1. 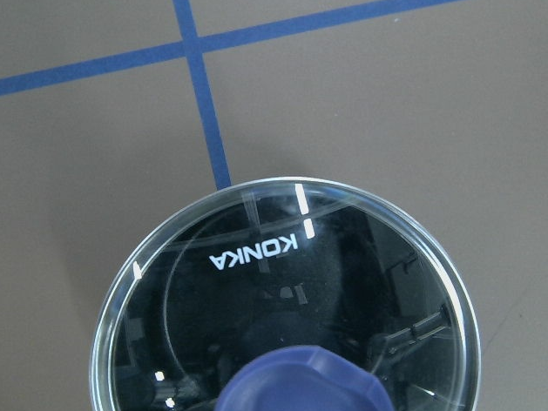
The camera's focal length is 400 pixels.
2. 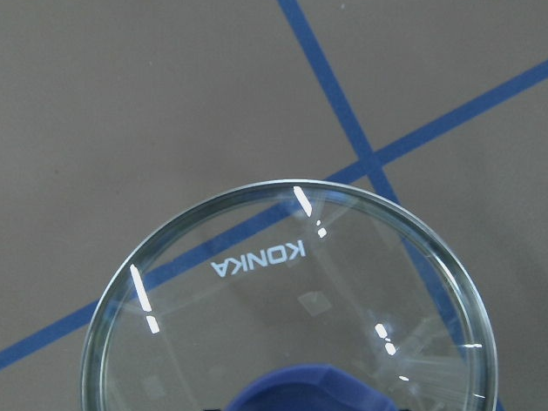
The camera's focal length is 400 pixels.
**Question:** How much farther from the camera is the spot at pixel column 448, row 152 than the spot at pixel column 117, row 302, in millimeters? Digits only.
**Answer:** 50

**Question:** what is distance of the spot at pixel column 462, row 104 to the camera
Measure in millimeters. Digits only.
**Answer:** 241

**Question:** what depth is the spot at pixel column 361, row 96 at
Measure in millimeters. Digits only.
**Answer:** 238

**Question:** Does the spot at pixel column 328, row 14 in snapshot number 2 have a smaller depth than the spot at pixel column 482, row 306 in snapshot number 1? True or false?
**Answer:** True

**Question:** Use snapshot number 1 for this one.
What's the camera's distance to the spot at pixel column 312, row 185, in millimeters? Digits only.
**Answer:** 204

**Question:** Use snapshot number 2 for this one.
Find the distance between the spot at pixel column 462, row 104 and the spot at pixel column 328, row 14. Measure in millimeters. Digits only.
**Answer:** 96

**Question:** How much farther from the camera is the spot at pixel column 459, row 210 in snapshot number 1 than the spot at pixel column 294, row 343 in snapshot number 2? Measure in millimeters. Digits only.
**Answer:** 43

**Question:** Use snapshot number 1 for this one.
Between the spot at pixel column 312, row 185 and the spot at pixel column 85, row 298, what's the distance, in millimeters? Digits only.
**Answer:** 169

